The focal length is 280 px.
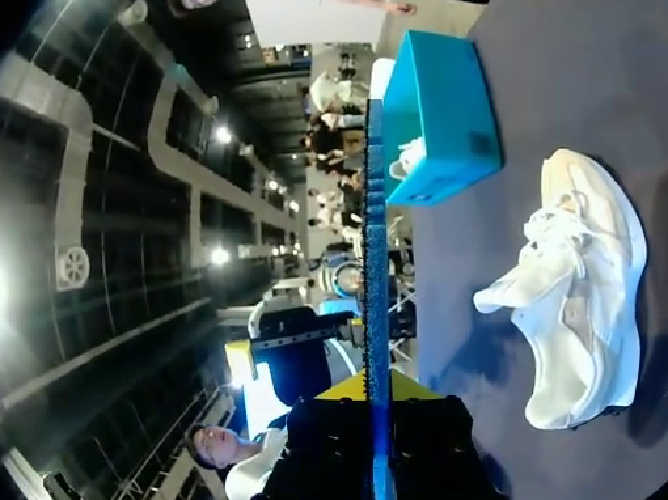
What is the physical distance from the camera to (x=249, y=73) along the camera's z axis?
6574mm

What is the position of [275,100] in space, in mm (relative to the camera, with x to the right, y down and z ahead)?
(-1895, -4459, 7283)

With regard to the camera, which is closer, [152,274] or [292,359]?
[292,359]

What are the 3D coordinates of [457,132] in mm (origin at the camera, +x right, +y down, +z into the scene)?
(190, -193, 383)

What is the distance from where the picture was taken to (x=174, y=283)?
5.664m

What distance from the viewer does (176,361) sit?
532.9 cm

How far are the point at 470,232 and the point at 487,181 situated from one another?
12.4cm

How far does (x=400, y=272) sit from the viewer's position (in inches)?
138.24

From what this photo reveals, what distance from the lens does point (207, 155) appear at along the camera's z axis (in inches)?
260.47

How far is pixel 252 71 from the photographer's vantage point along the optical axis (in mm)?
6479

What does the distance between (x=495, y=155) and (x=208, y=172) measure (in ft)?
24.777

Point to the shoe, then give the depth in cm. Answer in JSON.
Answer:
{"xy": [579, 296], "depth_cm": 14.6}

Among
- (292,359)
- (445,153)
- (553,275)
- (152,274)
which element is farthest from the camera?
(152,274)

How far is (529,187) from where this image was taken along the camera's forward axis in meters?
0.318

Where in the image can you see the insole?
[376,249]

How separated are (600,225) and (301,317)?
307 millimetres

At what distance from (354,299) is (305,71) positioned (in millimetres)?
6469

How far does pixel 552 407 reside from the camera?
156mm

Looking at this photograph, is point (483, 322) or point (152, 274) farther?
point (152, 274)
